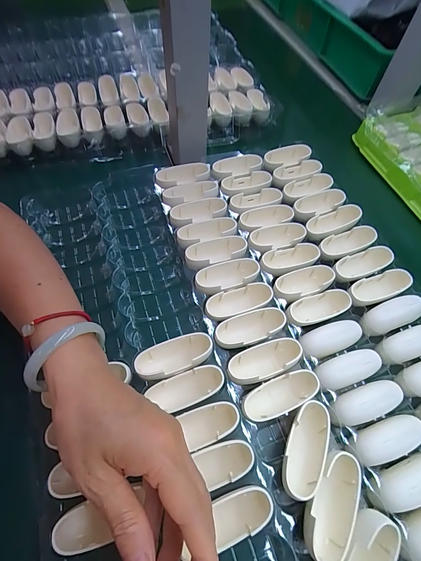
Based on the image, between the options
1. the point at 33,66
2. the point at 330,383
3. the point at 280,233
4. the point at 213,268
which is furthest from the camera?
the point at 33,66

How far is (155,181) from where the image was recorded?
1.188 feet

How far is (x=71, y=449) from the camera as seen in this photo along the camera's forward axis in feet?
0.536

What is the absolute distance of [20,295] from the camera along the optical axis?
0.729 ft

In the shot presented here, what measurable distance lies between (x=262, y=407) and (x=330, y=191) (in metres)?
0.281

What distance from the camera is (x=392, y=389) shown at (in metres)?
0.259

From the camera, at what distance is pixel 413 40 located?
15.77 inches

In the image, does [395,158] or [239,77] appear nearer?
[395,158]

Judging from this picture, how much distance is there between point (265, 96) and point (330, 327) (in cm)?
41.0

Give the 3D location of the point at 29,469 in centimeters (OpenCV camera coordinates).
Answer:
(-14.7, 15.4, 23.7)

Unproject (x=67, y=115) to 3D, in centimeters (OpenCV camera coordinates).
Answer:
(-20.8, -24.0, 42.3)

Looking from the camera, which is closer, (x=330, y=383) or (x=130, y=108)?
(x=330, y=383)

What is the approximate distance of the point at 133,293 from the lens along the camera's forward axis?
30.5 centimetres

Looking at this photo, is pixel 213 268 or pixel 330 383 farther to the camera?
pixel 213 268

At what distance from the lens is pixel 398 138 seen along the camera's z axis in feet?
1.414

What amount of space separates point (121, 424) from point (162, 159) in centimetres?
37.3

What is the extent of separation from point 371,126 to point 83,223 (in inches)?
16.97

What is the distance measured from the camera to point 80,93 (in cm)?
47.4

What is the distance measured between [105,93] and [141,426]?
0.499 meters

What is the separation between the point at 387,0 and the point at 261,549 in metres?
0.788

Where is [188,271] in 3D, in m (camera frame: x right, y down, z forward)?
(-0.023, -0.009, 0.307)

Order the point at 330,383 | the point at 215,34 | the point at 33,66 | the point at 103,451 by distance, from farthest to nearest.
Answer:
the point at 215,34 > the point at 33,66 > the point at 330,383 > the point at 103,451

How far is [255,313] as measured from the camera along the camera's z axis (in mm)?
282
